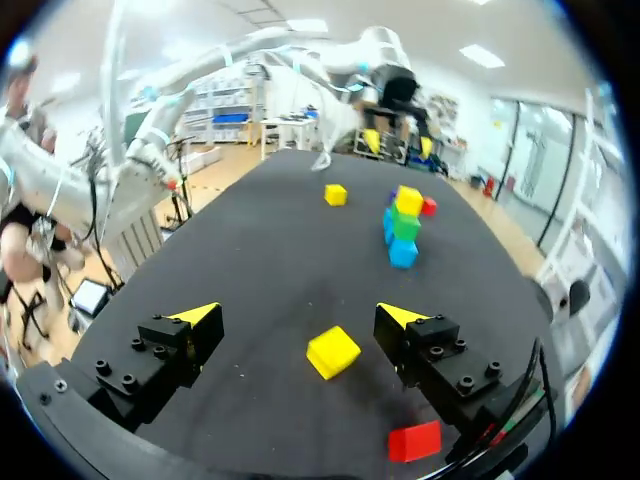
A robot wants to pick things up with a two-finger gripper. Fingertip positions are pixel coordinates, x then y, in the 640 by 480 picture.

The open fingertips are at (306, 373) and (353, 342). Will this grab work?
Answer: Yes

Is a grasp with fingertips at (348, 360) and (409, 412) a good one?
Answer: No

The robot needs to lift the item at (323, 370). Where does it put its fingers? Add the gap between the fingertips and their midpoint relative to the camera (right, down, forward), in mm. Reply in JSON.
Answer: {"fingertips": [[298, 382], [359, 336]], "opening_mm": 72, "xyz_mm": [22, 108, 157]}

